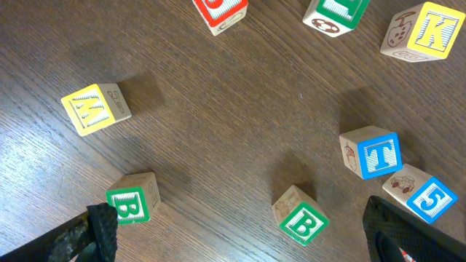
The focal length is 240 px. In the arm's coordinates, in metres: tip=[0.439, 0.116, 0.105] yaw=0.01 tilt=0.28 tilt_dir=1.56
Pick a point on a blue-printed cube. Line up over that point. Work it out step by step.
Blue-printed cube: at (369, 144)
Spot straight below the gripper: (231, 147)
Error right in the image ≈ 0.102 m
Error up in the image ≈ 0.011 m
Image right, in the arm's axes = (cos(yaw), sin(yaw)) = (cos(0.01), sin(0.01)) = (1.000, 0.010)
Image up, in the arm's axes = (-sin(yaw), cos(yaw)) = (-0.010, 1.000)
Move = error right × image right + error up × image up = 0.102 × (1.000, 0.010) + 0.011 × (-0.010, 1.000) = (0.102, 0.012) m
Goal = tip + move = (0.439, 0.116) + (0.102, 0.012) = (0.541, 0.128) m
Length of the move = √(0.102² + 0.012²) = 0.103 m
Lined up before the move (within 0.02 m)? 0.103 ≥ 0.02, so no
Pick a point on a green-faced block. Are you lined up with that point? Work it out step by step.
Green-faced block: at (133, 195)
Spot straight below the gripper: (231, 147)
Error right in the image ≈ -0.075 m
Error up in the image ≈ -0.031 m
Image right, in the arm's axes = (cos(yaw), sin(yaw)) = (cos(0.01), sin(0.01)) = (1.000, 0.010)
Image up, in the arm's axes = (-sin(yaw), cos(yaw)) = (-0.010, 1.000)
Move = error right × image right + error up × image up = -0.075 × (1.000, 0.010) + (-0.031) × (-0.010, 1.000) = (-0.075, -0.032) m
Goal = tip + move = (0.439, 0.116) + (-0.075, -0.032) = (0.364, 0.084) m
Length of the move = √((-0.075)² + (-0.032)²) = 0.082 m
Lined up (within 0.02 m)? 0.082 ≥ 0.02, so no
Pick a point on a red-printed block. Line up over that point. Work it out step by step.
Red-printed block: at (222, 12)
Spot straight below the gripper: (231, 147)
Error right in the image ≈ -0.006 m
Error up in the image ≈ 0.101 m
Image right, in the arm's axes = (cos(yaw), sin(yaw)) = (cos(0.01), sin(0.01)) = (1.000, 0.010)
Image up, in the arm's axes = (-sin(yaw), cos(yaw)) = (-0.010, 1.000)
Move = error right × image right + error up × image up = -0.006 × (1.000, 0.010) + 0.101 × (-0.010, 1.000) = (-0.007, 0.101) m
Goal = tip + move = (0.439, 0.116) + (-0.007, 0.101) = (0.432, 0.217) m
Length of the move = √((-0.007)² + 0.101²) = 0.101 m
Lined up before the move (within 0.02 m)? 0.101 ≥ 0.02, so no
